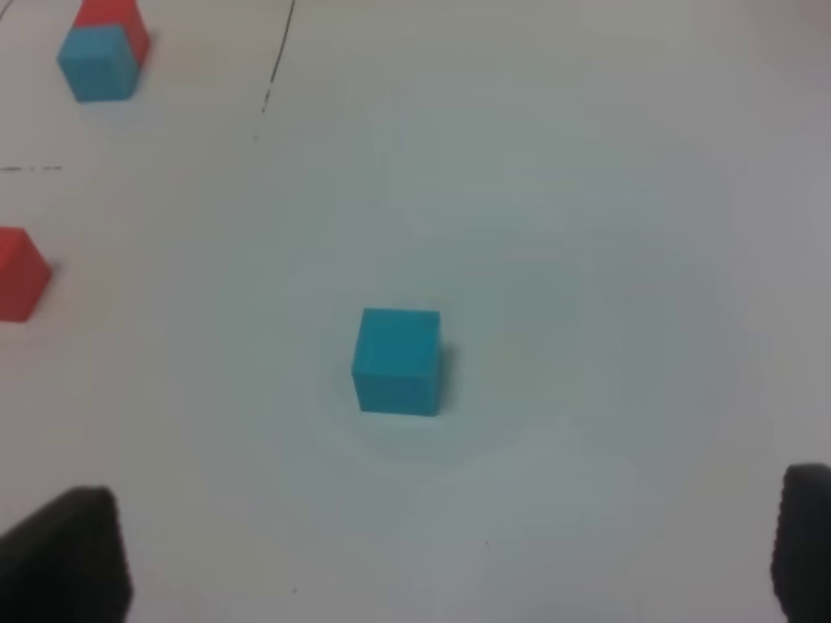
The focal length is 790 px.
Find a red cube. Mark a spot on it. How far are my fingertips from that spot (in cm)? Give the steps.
Where the fingertips would meet: at (434, 509), depth ≈ 12.0 cm
Red cube: at (20, 273), depth ≈ 45.0 cm
Ahead = object depth − fingertip depth = 45.0 − 12.0 = 33.0 cm
Right of the fingertips ≈ -22.7 cm
Down from the fingertips ≈ -5.2 cm
Distance = √(ahead² + right² + down²) = √(33.0² + (-22.7)² + (-5.2)²) = 40.4 cm
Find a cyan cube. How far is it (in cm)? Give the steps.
Location: (399, 362)
Edge pixels: (394, 413), (400, 309)
Size in the image = √((400 − 394)² + (413 − 309)²) = 104 px
Physical size ≈ 5.4 cm
Depth = focal length × physical size / size in the image = 790 × 5.4 / 104 = 41.0 cm
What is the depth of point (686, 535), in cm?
36.7
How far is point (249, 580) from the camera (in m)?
0.359
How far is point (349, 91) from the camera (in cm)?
58.7
